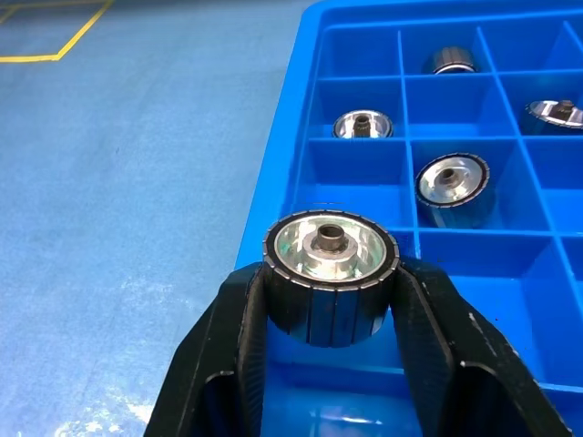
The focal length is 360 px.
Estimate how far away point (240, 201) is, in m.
0.225
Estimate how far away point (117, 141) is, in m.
0.277
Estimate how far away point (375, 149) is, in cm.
17.9
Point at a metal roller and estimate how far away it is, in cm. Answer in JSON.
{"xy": [331, 261], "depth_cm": 9.3}
